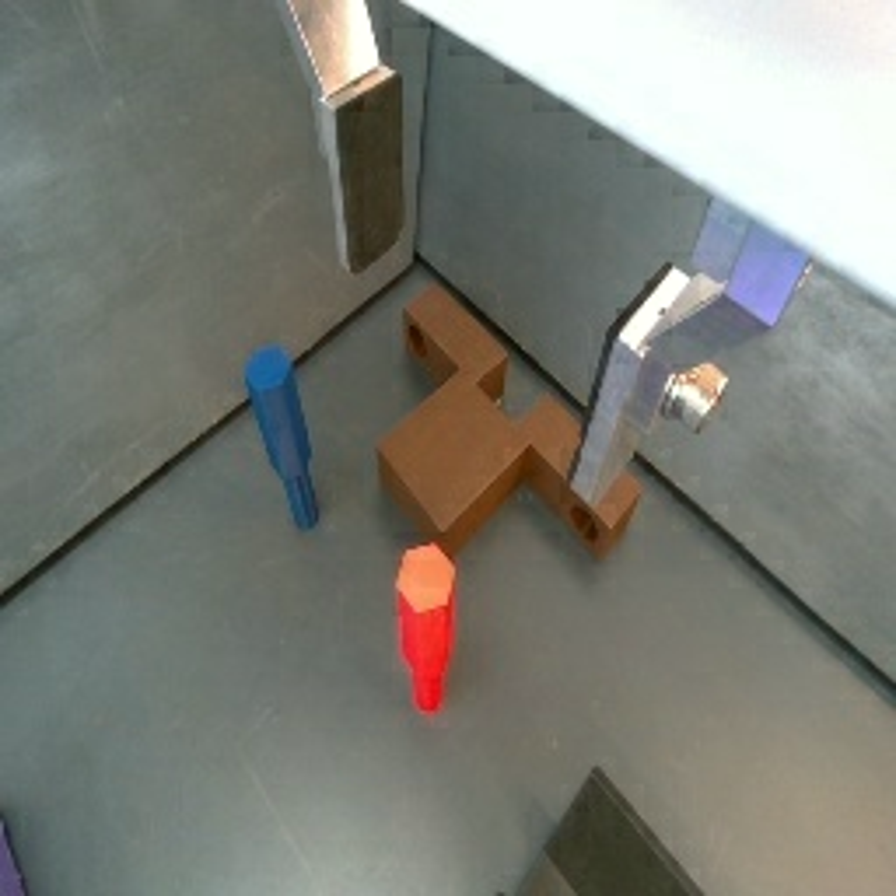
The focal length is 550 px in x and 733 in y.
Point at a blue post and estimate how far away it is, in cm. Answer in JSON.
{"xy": [267, 372], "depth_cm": 25.6}
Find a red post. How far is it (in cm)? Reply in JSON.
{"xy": [425, 582], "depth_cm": 20.6}
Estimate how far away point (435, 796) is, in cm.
26.5
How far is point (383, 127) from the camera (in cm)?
16.1
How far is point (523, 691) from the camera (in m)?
0.288
